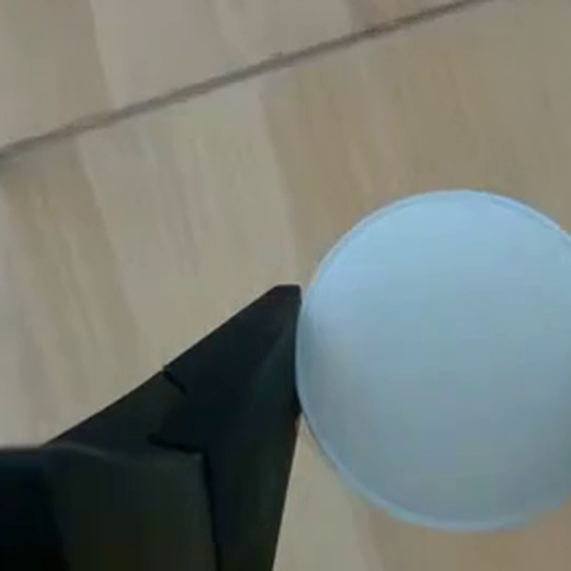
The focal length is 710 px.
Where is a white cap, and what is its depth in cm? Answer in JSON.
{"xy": [461, 354], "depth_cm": 9.4}
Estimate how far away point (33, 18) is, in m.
0.270
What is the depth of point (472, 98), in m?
0.189
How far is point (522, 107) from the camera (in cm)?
18.7
